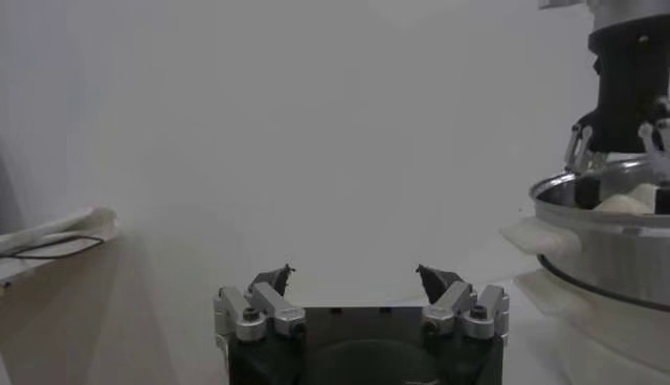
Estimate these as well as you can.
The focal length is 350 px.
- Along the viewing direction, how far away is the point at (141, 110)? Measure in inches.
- Depth: 24.0 inches.
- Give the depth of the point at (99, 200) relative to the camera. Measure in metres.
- The depth is 0.642 metres.
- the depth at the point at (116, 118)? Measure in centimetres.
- The depth is 61.3 centimetres.
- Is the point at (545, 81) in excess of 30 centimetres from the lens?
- yes
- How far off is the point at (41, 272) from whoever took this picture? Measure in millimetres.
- It's 668 millimetres away.
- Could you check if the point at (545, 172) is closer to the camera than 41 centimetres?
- no
